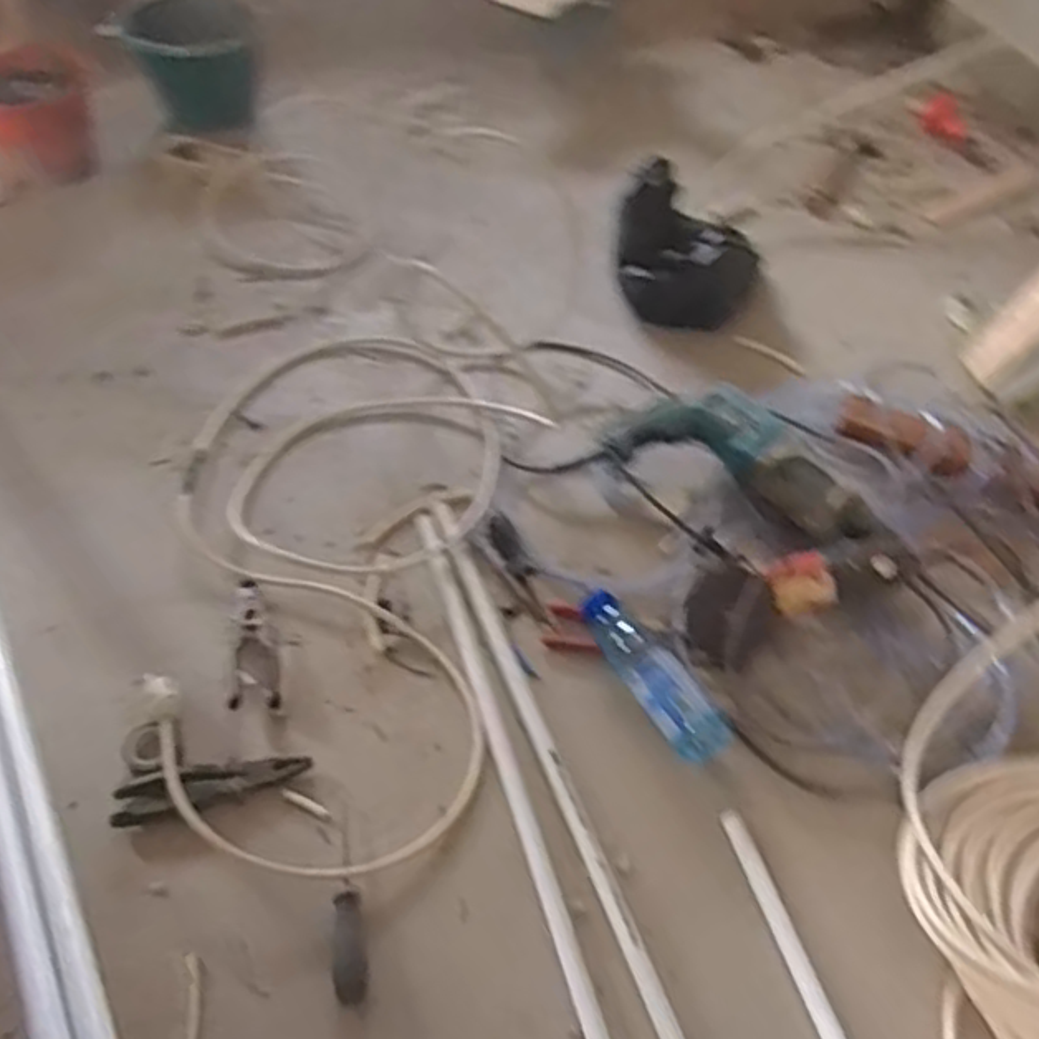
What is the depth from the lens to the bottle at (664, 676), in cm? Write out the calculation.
Edge pixels: (594, 590), (715, 757)
True size parallel to the image plane ≈ 22.4 cm
Apparent size = √((715 - 594)² + (757 - 590)²) = 206 px
Focal length ≈ 940 px
Distance from the camera = focal length · true size / apparent size = 940 · 22.4 / 206 = 102.2 cm
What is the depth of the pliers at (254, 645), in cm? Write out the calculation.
Edge pixels: (250, 579), (240, 708)
True size parallel to the image plane ≈ 14.5 cm
Apparent size = √((250 - 240)² + (708 - 579)²) = 129 px
Distance from the camera = focal length · true size / apparent size = 940 · 14.5 / 129 = 105.7 cm
